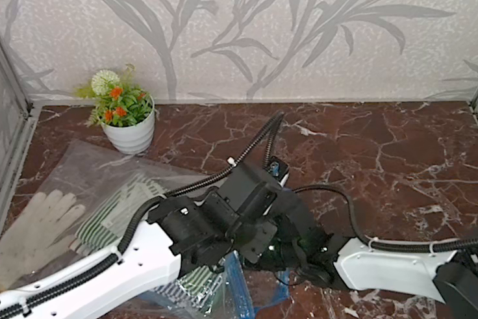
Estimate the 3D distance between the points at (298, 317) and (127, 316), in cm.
31.7
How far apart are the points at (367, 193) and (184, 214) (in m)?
0.630
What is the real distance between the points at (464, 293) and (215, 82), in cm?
85.3
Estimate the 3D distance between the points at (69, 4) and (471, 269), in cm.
92.8
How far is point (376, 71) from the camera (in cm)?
121.0
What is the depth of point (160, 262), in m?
0.500
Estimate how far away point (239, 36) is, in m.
1.128
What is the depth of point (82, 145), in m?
1.141
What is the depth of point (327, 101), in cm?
125.5
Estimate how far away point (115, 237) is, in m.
0.923
